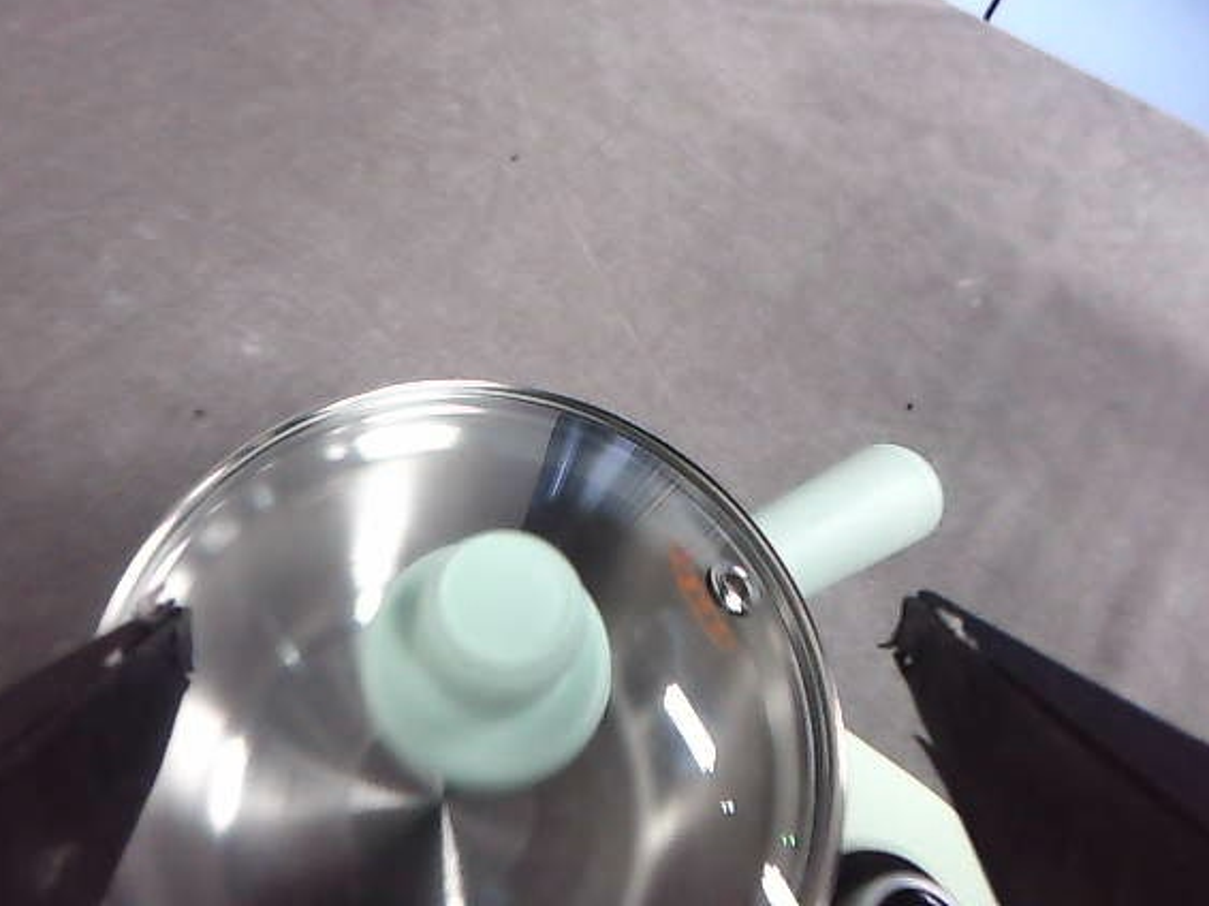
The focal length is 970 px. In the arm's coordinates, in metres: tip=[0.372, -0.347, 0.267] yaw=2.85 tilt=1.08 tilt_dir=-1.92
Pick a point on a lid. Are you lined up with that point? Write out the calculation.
Lid: at (334, 537)
Spot straight below the gripper: (506, 854)
Error right in the picture ≈ -0.042 m
Error up in the picture ≈ 0.063 m
Picture right, in the arm's axes = (cos(yaw), sin(yaw)) = (cos(2.85), sin(2.85)) = (-0.958, 0.287)
Picture up, in the arm's axes = (-sin(yaw), cos(yaw)) = (-0.287, -0.958)
Move = error right × picture right + error up × picture up = -0.042 × (-0.958, 0.287) + 0.063 × (-0.287, -0.958) = (0.022, -0.072) m
Target = tip + move = (0.372, -0.347) + (0.022, -0.072) = (0.394, -0.419) m
Length of the move = √(0.022² + (-0.072)²) = 0.075 m
Lined up (within 0.02 m)? 0.075 ≥ 0.02, so no
